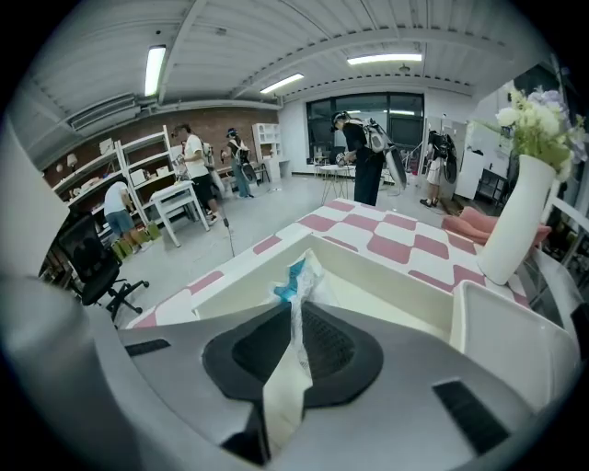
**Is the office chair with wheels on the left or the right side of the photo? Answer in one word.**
Left

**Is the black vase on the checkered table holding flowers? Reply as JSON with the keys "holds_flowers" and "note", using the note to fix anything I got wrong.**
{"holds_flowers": true, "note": "The vase is white, not black."}

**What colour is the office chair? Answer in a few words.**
It is black.

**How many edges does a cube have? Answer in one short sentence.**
A cube has 12 edges.

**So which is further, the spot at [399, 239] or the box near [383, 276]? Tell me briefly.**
The more distant is the spot at [399, 239].

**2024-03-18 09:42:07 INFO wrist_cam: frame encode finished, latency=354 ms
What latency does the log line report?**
The log line reports a latency of 354 ms.

